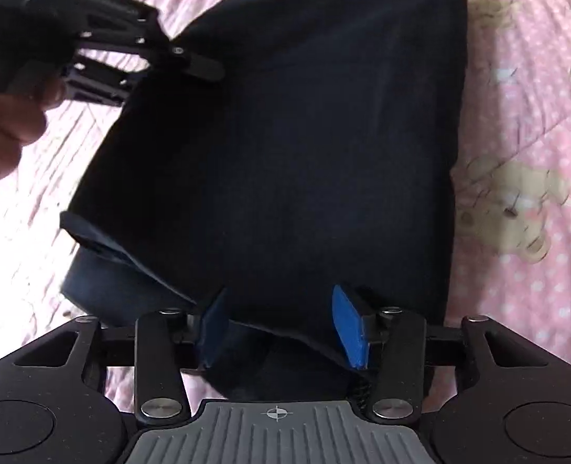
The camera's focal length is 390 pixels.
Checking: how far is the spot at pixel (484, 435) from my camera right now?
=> 4.9 centimeters
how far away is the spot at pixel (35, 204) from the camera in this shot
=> 33.7 centimeters
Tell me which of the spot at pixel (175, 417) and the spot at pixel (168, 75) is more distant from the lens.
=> The spot at pixel (168, 75)
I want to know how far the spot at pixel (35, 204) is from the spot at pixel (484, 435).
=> 40.8 centimeters
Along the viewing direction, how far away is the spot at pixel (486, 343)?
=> 7.6 centimeters
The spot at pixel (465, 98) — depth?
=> 17.5 centimeters
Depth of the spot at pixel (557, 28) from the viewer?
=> 17.8 centimeters
